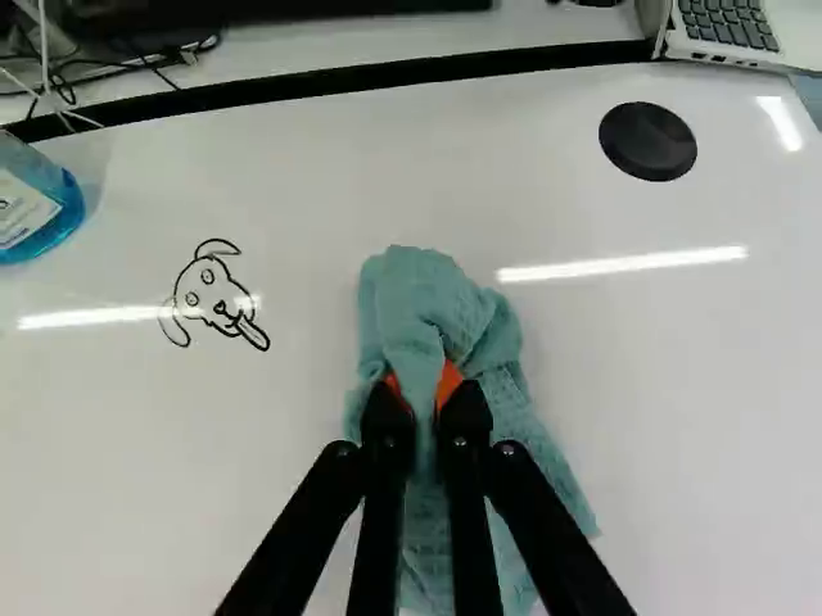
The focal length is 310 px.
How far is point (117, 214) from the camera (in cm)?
26.6
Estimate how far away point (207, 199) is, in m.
0.27
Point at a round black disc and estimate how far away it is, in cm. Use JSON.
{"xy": [650, 143], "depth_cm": 28.0}
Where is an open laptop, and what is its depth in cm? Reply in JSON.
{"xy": [731, 30], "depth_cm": 29.2}
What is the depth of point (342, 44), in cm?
30.6
